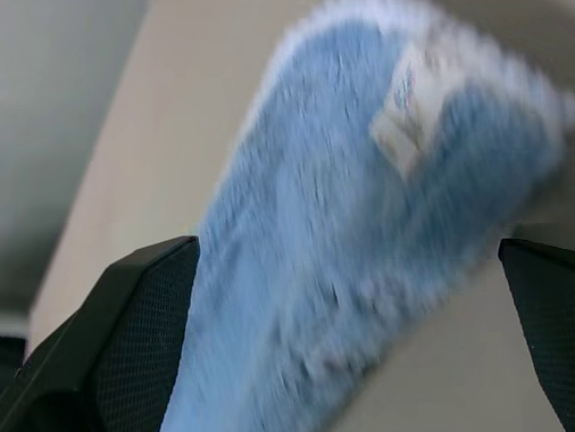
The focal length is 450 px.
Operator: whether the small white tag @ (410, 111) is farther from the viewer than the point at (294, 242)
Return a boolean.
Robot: False
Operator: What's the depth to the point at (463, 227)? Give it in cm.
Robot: 9.3 cm
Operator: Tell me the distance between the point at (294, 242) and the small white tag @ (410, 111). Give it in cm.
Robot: 5.7 cm
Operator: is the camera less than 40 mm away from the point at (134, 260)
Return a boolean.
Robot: False
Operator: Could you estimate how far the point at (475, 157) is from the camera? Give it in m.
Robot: 0.088 m
